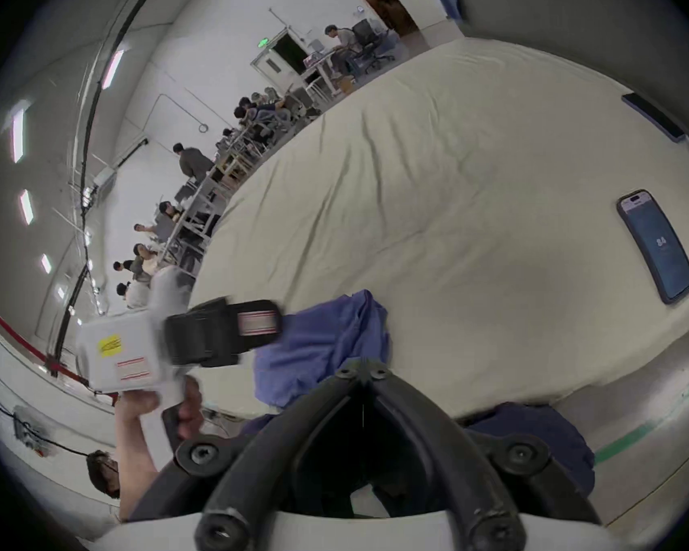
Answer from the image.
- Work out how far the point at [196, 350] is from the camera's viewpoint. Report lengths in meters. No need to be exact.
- Close to 0.16 m.
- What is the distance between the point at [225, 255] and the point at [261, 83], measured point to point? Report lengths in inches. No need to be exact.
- Roughly 278 in in a straight line.
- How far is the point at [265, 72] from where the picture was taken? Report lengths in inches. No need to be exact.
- I'd say 183 in.
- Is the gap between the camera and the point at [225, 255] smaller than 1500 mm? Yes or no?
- Yes
